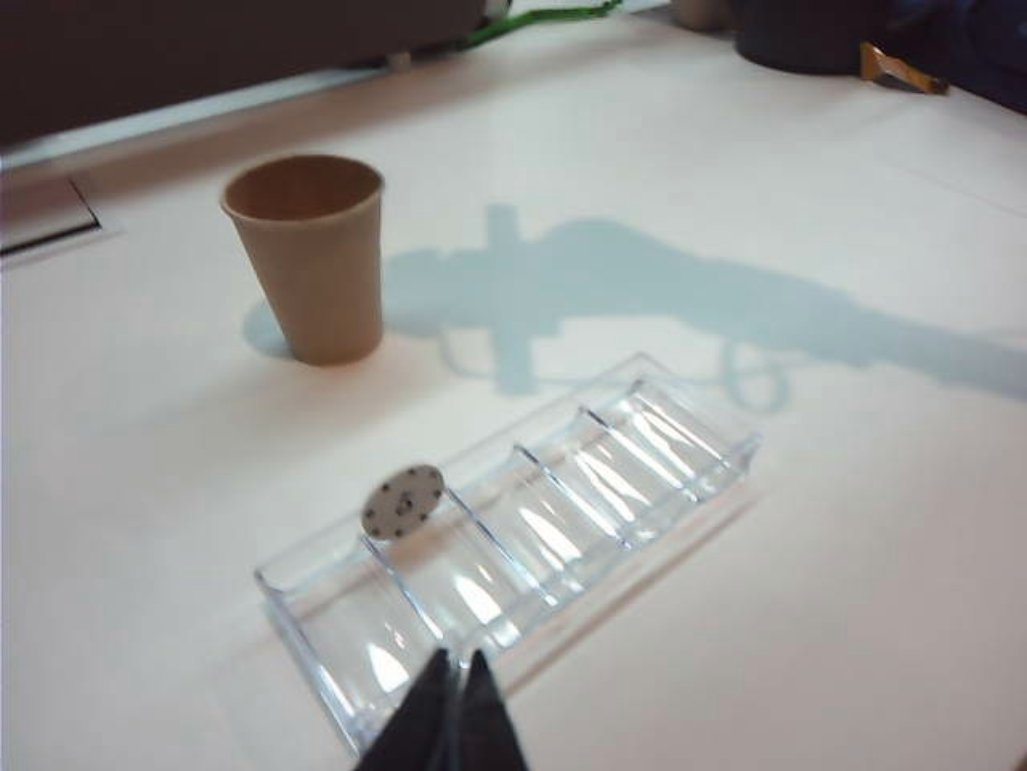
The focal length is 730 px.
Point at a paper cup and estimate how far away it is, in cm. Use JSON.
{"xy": [308, 259], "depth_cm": 33.7}
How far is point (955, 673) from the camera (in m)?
0.265
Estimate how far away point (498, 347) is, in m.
0.405
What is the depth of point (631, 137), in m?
0.611
